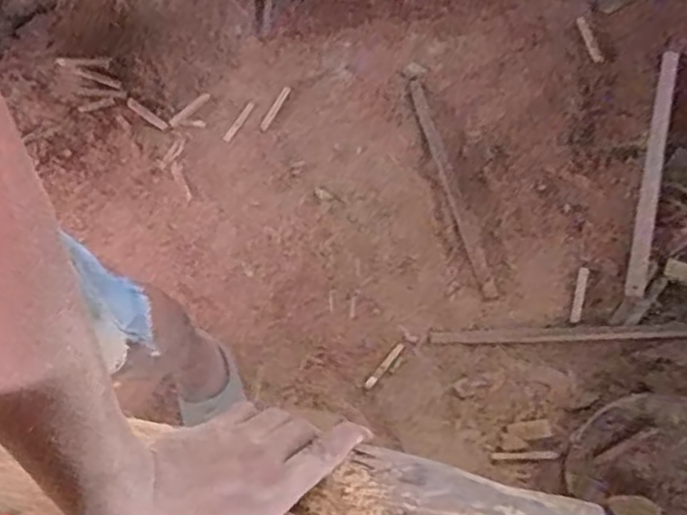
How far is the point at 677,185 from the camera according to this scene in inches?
58.08

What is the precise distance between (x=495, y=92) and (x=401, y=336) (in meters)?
0.594

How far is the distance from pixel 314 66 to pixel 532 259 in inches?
23.88

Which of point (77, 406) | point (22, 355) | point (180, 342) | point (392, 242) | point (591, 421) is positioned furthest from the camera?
point (392, 242)

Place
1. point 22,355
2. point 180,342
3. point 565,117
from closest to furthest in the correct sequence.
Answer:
point 22,355, point 180,342, point 565,117

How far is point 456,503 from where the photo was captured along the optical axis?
1.488 feet

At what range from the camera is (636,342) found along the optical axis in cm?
132.0

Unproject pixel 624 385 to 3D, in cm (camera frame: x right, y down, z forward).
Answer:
(47.0, 22.2, 128.5)

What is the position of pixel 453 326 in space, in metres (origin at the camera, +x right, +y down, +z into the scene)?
(0.191, 0.127, 1.316)

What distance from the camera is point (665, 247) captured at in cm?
140.9

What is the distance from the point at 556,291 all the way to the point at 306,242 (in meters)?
0.463

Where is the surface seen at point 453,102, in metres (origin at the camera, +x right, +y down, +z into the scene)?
(0.217, -0.315, 1.538)

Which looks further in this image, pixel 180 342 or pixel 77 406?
pixel 180 342

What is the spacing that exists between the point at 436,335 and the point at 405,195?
29.5cm

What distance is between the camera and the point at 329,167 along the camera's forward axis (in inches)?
56.75

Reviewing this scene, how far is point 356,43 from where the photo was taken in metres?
1.576

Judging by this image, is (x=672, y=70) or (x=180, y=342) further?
(x=672, y=70)

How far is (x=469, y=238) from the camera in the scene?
1403 mm

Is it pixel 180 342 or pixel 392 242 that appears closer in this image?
pixel 180 342

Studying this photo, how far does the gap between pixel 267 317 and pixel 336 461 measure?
849mm

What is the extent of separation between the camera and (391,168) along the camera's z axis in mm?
1460

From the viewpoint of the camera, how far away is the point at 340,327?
128.6 centimetres

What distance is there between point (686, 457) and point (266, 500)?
40.57 inches
